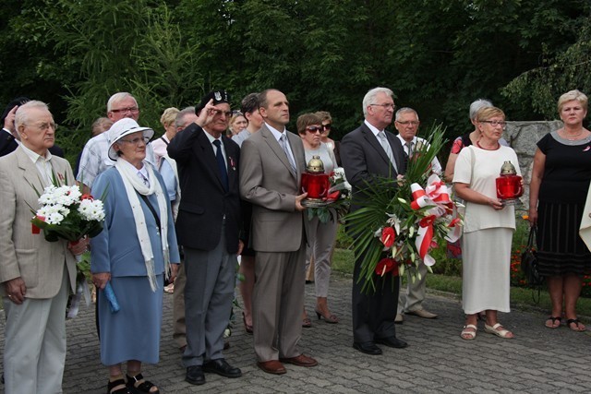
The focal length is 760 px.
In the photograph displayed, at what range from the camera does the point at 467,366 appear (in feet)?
22.2

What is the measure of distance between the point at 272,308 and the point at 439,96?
16.2 m

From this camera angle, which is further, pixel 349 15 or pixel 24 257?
pixel 349 15

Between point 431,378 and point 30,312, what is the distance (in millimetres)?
3292

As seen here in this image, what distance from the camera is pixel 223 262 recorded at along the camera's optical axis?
6531 mm

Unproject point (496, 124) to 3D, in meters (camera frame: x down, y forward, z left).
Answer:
(-0.75, 7.82, -2.07)

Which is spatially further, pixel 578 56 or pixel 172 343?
pixel 578 56

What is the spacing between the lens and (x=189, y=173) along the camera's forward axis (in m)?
6.37

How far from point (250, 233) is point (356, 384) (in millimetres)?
1624

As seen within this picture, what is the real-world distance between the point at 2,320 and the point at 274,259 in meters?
4.07

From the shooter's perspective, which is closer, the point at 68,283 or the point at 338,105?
the point at 68,283

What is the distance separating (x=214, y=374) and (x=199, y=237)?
48.1 inches

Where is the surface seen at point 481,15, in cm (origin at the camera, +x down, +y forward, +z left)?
(-450, 1873, -460)

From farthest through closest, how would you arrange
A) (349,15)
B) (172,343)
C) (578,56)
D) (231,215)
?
(349,15), (578,56), (172,343), (231,215)

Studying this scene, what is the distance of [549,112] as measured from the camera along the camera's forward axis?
14.7 meters

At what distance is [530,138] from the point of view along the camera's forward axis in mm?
12344

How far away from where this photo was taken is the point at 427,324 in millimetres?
8461

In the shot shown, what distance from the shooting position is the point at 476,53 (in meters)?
20.4

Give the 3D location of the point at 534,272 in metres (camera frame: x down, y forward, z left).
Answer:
(0.84, 8.45, -2.66)

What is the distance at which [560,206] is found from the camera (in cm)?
831

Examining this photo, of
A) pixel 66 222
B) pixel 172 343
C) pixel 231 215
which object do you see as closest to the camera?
pixel 66 222

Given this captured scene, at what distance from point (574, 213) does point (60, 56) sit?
2208 cm

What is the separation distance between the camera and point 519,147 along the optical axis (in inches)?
491
